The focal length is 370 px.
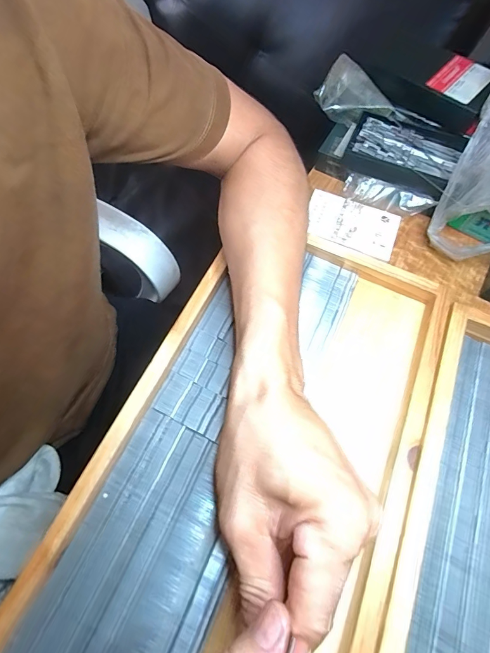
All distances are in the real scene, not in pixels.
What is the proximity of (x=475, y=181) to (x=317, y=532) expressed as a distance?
0.301 meters

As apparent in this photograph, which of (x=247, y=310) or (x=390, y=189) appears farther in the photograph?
(x=390, y=189)

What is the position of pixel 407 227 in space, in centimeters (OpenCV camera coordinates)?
(16.8, -10.7, 37.8)

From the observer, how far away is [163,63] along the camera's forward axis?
21.9 cm

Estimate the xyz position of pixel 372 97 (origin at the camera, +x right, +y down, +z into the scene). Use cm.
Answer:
(13.5, -24.5, 35.9)

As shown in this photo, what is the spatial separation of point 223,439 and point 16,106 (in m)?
0.212

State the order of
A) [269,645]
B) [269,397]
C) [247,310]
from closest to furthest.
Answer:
[269,645] → [269,397] → [247,310]

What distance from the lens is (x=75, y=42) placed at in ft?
0.551

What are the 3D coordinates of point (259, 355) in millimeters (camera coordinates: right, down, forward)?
(8, 15, 234)

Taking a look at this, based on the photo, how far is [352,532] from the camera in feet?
0.586

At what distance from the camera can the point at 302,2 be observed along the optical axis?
0.685 meters

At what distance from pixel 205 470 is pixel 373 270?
0.217 m

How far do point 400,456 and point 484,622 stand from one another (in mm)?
96

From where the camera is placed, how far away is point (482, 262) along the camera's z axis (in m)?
0.364

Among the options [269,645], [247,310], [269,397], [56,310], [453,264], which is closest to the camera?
[269,645]

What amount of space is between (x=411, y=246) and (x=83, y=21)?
335 mm

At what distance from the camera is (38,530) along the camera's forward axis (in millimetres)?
379

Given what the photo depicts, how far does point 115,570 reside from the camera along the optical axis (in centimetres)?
26.0

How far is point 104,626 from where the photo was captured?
25.1 cm

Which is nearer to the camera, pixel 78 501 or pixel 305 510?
pixel 305 510

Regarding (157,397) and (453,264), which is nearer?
(157,397)

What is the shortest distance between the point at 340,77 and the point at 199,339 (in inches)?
12.22

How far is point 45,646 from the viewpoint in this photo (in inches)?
9.73
